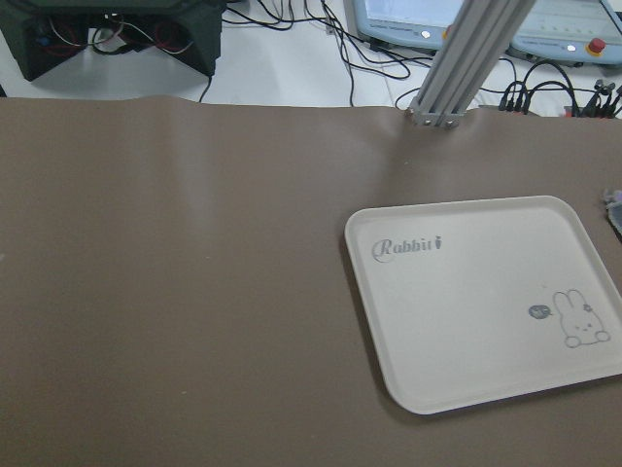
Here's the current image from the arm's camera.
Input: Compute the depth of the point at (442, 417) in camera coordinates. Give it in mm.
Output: It's roughly 429mm from the lens.
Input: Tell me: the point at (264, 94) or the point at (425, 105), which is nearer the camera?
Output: The point at (425, 105) is the nearer one.
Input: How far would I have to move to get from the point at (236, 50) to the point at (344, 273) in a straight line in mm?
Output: Just about 478mm.
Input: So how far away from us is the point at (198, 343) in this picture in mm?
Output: Somewhere near 420mm.
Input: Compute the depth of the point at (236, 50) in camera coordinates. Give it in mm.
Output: The depth is 761mm.
